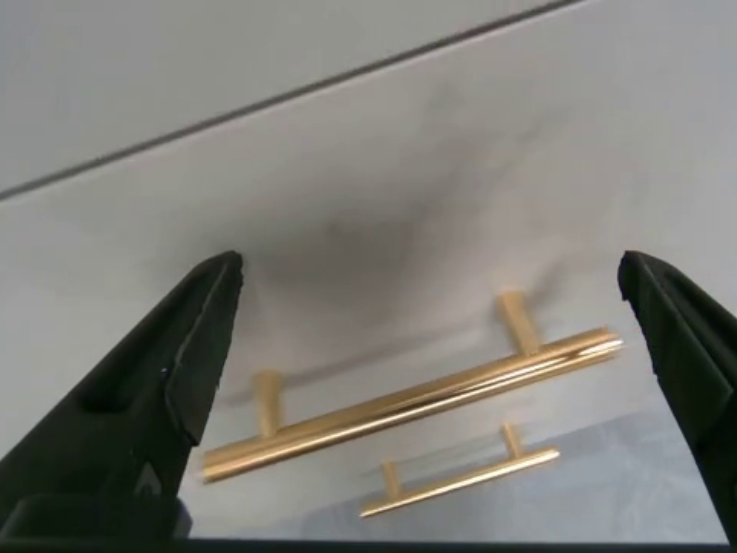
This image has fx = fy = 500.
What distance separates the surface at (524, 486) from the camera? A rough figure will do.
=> 22 in
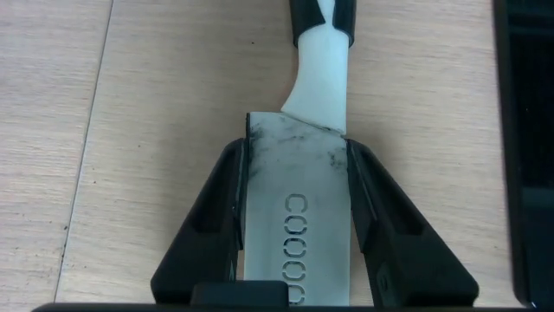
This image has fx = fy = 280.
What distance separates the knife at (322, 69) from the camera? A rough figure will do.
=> 5 in
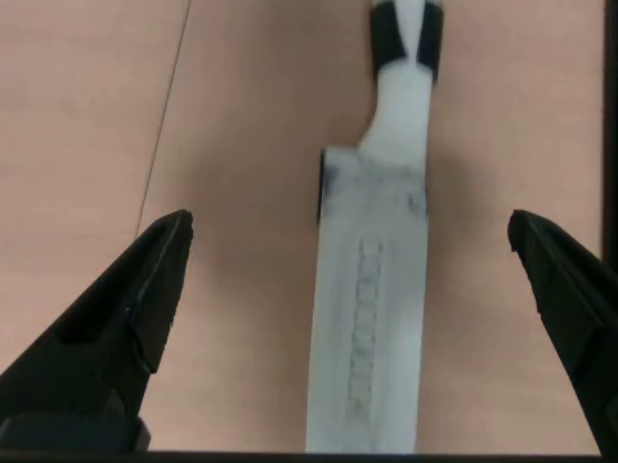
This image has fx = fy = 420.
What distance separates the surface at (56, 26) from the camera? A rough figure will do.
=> 8 in
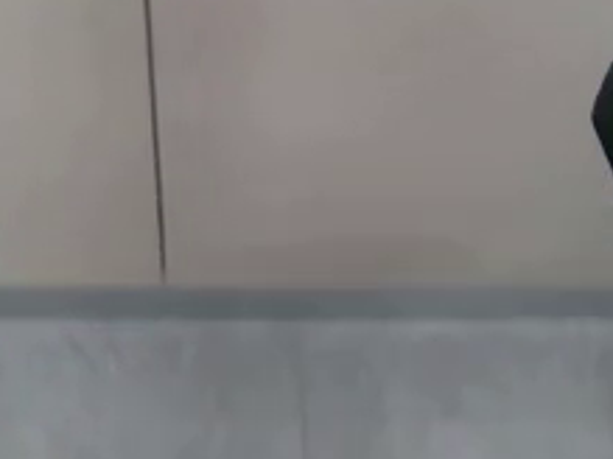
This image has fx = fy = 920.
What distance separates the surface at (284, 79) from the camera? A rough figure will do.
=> 26 in
